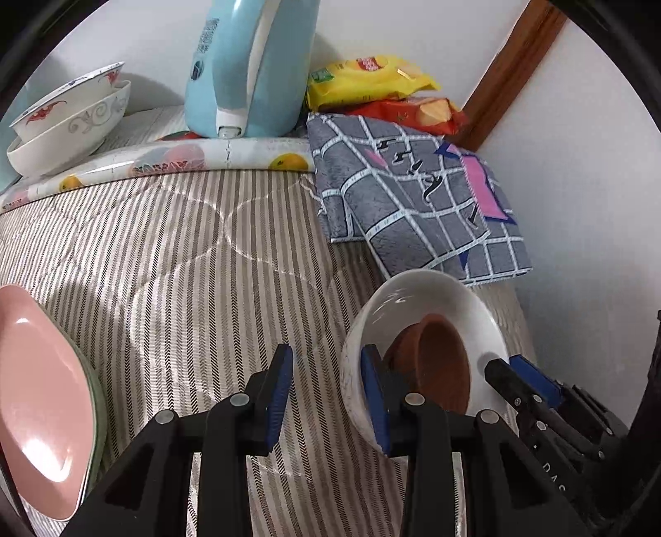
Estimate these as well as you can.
ok so the surface at (433, 111) and the surface at (308, 320), which one is further away from the camera in this shot
the surface at (433, 111)

Report the depth value at the surface at (419, 91). (in mm) A rough figure will do.
263 millimeters

Is the camera closer to the surface at (401, 206) than to the surface at (220, 425)? Write 1 for yes and 0 for no.
0

Which is closer to the camera if you compare the surface at (321, 274) and the surface at (370, 107)?
the surface at (321, 274)

In three-dimensional space, how far apart are the surface at (401, 206) and the surface at (308, 320)? (in mm) A rough figure will do.
106 millimeters

How far does the surface at (370, 107) sit from the surface at (419, 91)? (in mm) A rough figure will do.
88 millimeters

